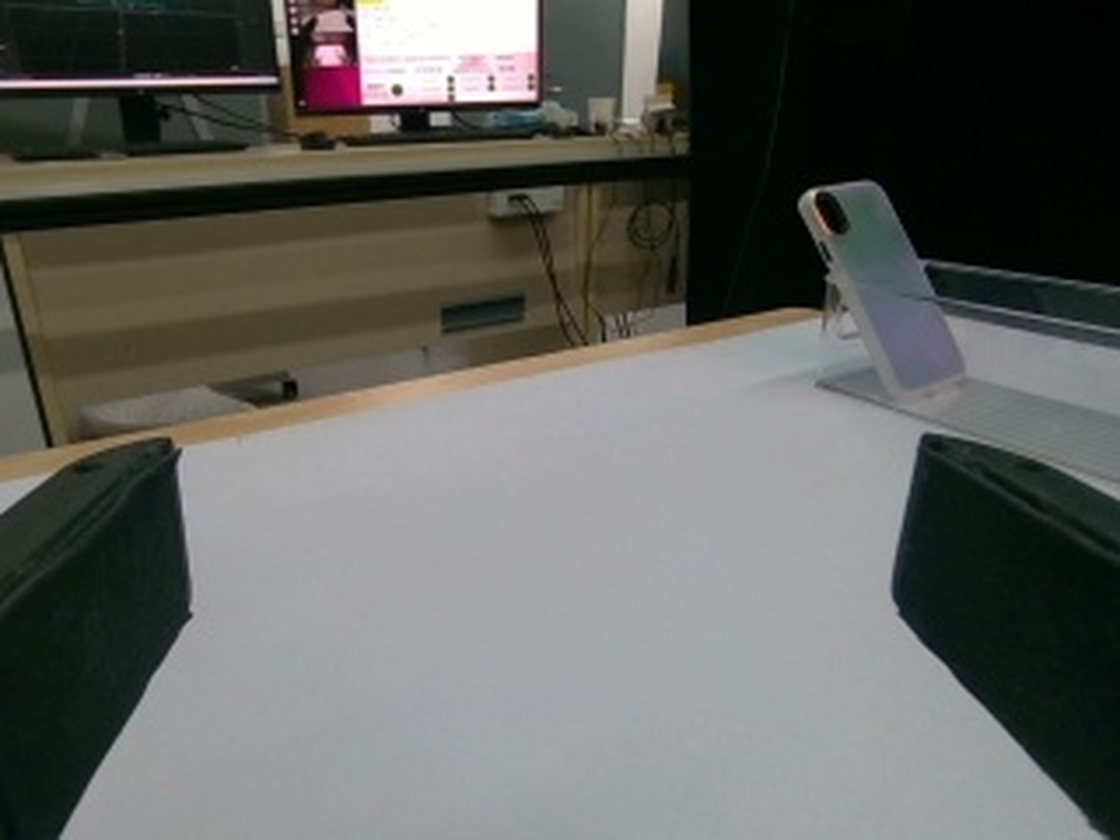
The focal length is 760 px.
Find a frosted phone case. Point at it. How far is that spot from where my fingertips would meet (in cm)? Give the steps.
Where the fingertips would meet: at (521, 470), depth ≈ 11.4 cm
Frosted phone case: at (869, 253), depth ≈ 48.4 cm
Ahead = object depth − fingertip depth = 48.4 − 11.4 = 37.0 cm
Right of the fingertips ≈ 25.5 cm
Down from the fingertips ≈ -11.4 cm
Distance = √(ahead² + right² + down²) = √(37.0² + 25.5² + (-11.4)²) = 46.4 cm
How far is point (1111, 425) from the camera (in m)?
0.412
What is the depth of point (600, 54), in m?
2.438
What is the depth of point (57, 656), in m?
0.067
